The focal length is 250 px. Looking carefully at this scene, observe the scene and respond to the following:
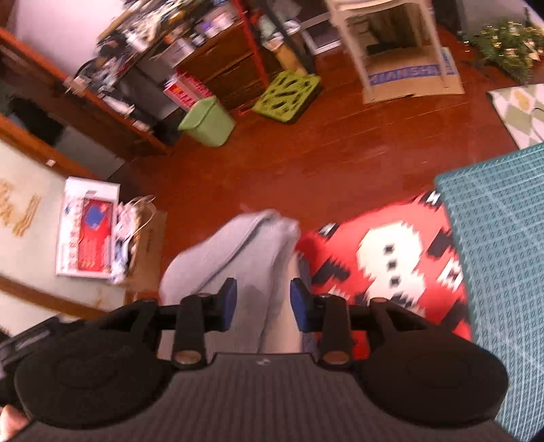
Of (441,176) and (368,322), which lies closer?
(368,322)

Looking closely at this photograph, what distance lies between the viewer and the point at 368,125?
0.92 metres

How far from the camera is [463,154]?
63.9 cm

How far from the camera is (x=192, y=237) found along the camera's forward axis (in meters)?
1.28

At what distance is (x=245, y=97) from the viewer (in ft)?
4.57

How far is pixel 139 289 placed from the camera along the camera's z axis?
1240mm

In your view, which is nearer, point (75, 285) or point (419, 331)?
point (419, 331)

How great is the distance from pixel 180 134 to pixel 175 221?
2.784 ft

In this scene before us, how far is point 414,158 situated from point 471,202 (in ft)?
2.22

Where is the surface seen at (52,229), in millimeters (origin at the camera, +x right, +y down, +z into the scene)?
(-1124, 36, 1014)

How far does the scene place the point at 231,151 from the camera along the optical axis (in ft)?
4.53

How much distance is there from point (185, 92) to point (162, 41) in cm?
42.9

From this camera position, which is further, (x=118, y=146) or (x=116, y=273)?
(x=118, y=146)

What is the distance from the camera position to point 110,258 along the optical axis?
1.14 metres

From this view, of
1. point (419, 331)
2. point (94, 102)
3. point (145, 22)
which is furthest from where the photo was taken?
point (94, 102)

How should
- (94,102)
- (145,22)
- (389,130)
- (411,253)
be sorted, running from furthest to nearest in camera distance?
(94,102) > (145,22) > (389,130) > (411,253)

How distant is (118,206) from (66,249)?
404mm

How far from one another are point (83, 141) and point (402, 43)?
9.053 feet

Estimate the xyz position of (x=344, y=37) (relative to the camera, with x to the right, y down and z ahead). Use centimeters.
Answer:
(29.4, -65.6, 68.6)

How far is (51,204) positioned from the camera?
1.03m

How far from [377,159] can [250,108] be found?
2.942ft

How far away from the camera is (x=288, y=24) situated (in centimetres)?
100.3

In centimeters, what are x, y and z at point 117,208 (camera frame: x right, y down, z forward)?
(-82.4, -8.0, 127.6)
